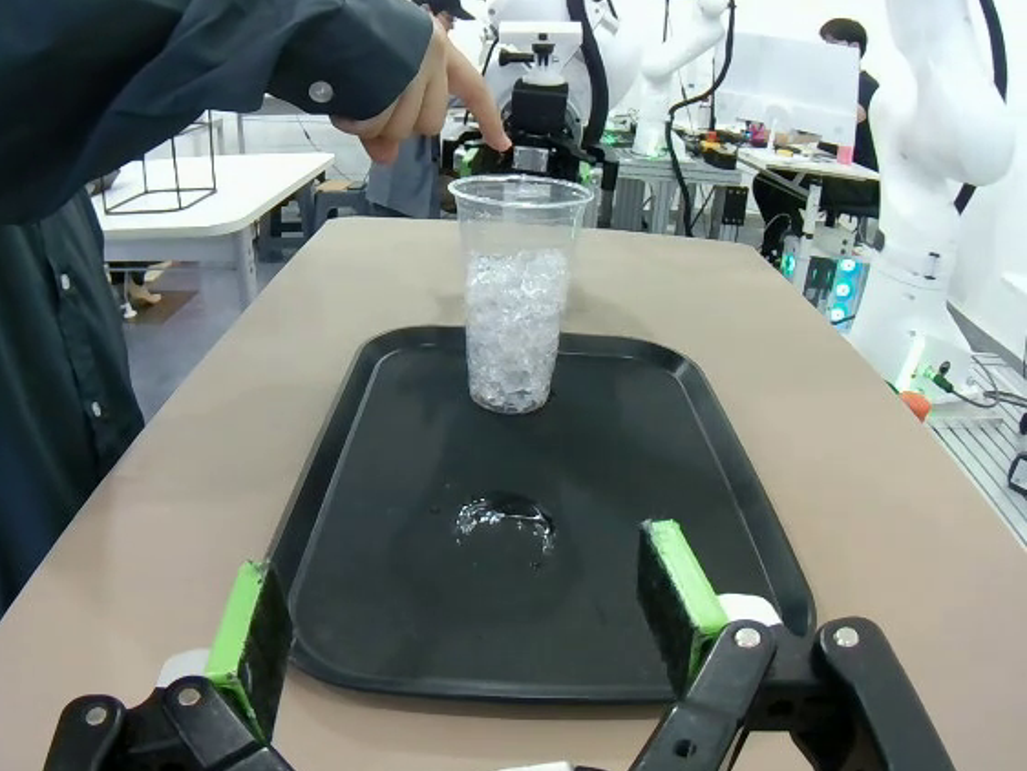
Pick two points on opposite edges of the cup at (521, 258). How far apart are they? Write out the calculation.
True size ≈ 16.2 cm
Edge pixels: (521, 176), (521, 413)
Apparent size = 413 − 176 = 237 px
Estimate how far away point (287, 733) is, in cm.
23.0
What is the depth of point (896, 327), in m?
0.68
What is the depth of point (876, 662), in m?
0.08
